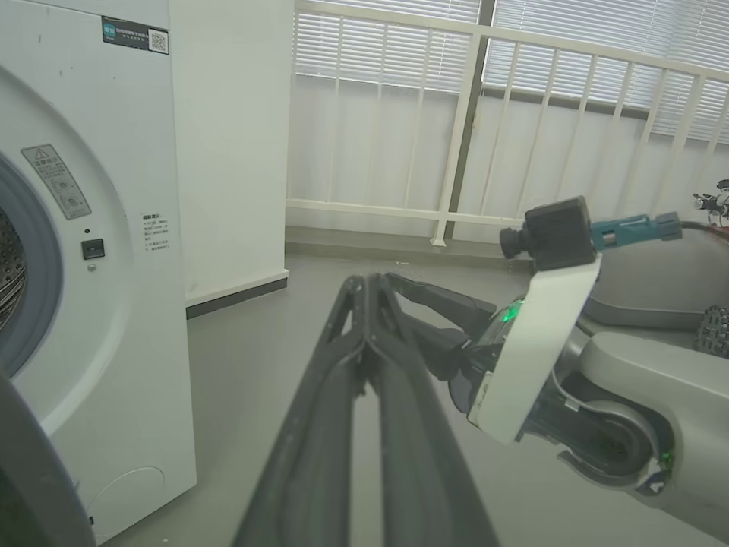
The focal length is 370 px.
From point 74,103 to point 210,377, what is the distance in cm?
75.6

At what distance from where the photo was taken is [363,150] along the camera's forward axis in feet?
5.942

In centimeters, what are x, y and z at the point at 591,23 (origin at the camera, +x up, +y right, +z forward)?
(109.8, 99.2, 154.0)

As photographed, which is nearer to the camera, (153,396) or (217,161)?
(153,396)

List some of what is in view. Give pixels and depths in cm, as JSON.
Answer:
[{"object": "railing", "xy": [467, 115], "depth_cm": 166.0}]

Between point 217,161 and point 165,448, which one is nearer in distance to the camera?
point 165,448

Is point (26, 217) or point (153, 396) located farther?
point (153, 396)

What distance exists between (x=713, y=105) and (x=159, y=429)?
8.026 feet

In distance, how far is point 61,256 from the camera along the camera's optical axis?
0.420 meters

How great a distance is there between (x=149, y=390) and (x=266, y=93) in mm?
979

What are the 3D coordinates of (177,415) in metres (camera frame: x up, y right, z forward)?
(-0.220, -0.290, 0.585)

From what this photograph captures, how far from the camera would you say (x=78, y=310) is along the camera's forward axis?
448 millimetres

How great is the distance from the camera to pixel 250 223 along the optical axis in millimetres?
1281

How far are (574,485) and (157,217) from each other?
0.910 m

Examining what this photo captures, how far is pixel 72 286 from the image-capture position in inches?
17.14

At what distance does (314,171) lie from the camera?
6.175ft

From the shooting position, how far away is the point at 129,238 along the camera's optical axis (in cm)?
44.9

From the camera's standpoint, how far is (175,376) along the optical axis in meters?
0.559
